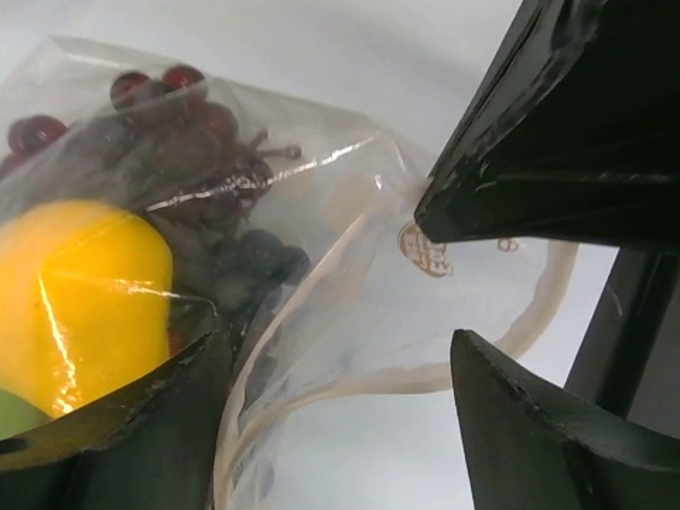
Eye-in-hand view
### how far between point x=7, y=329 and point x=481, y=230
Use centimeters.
I get 13.9 centimeters.

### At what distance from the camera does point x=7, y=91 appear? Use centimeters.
It's roughly 29.1 centimeters from the lens.

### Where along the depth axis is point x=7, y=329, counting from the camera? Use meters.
Looks like 0.162 meters.

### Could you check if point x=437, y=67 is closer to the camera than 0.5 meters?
Yep

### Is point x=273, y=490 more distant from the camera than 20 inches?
Nope

